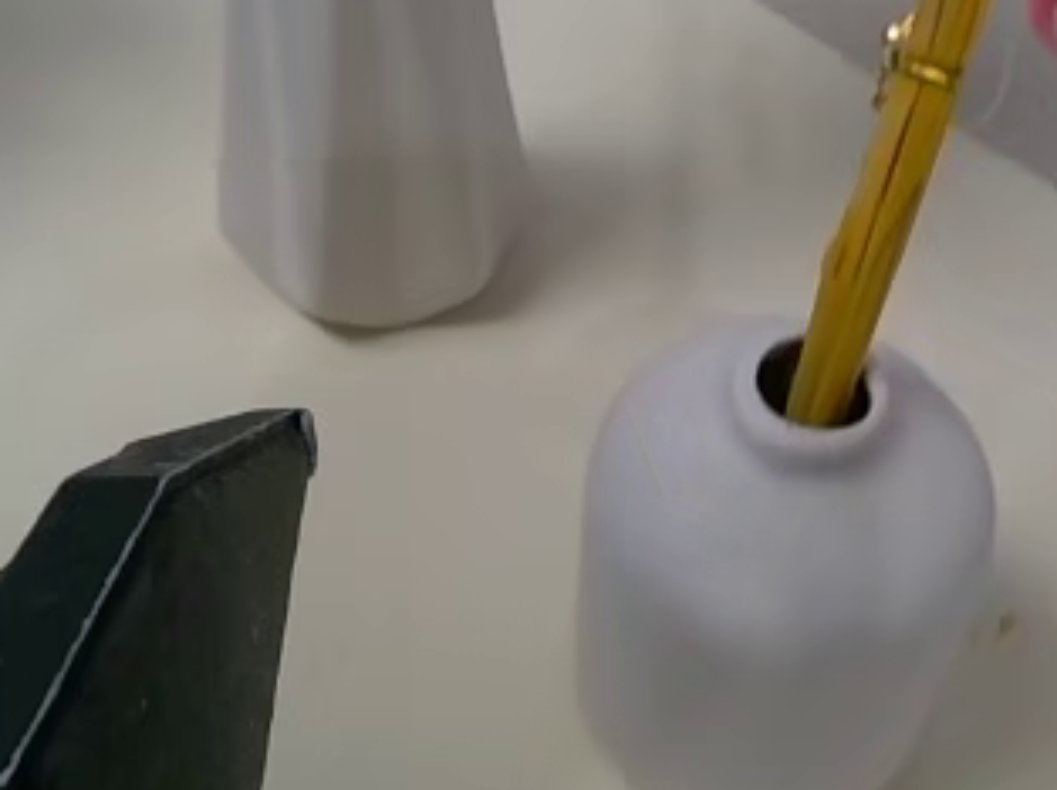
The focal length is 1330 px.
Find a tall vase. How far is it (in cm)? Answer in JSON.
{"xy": [373, 167], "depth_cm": 30.3}
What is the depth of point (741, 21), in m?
0.46
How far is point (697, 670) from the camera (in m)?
0.22
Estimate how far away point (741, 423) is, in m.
0.21
